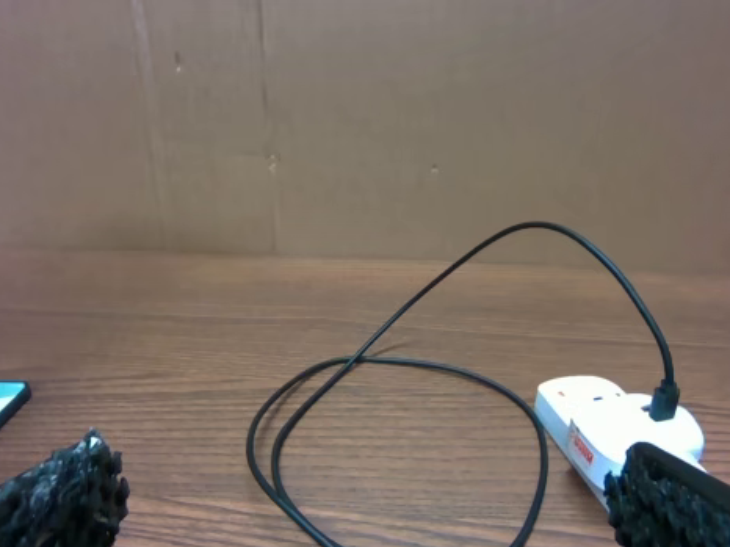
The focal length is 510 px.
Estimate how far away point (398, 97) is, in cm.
55.5
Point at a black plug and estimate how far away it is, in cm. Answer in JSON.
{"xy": [668, 392], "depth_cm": 27.8}
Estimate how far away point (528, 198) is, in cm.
59.0
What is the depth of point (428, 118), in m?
0.562
